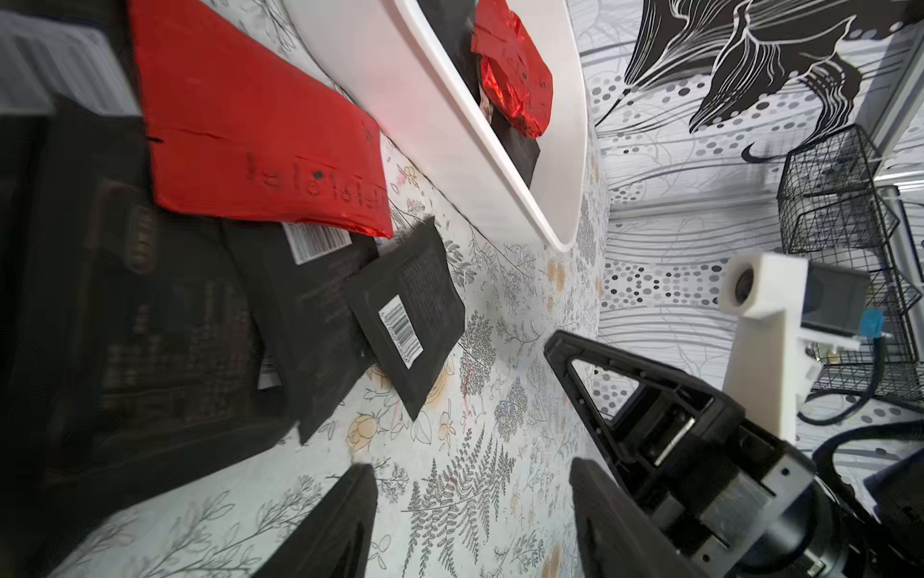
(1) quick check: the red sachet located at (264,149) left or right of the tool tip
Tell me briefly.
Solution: Left for the red sachet located at (264,149).
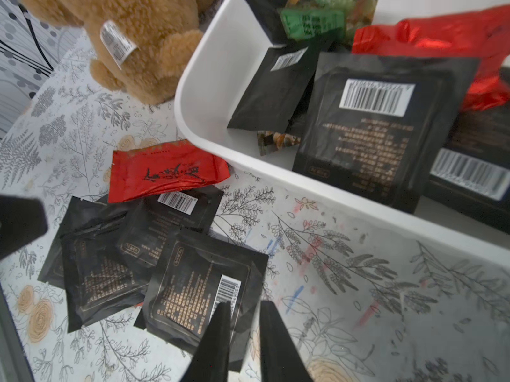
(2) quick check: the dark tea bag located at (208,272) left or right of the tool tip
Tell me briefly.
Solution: Left for the dark tea bag located at (208,272).
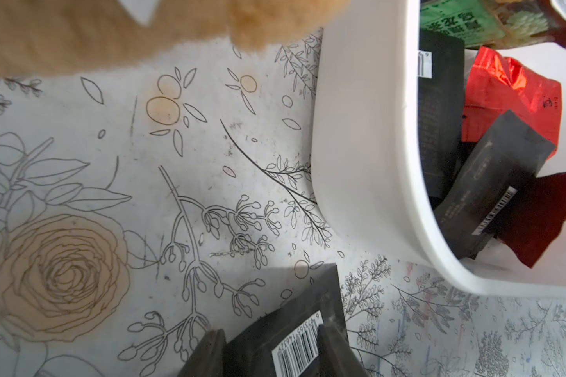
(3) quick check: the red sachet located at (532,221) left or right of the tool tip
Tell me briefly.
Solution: Right for the red sachet located at (532,221).
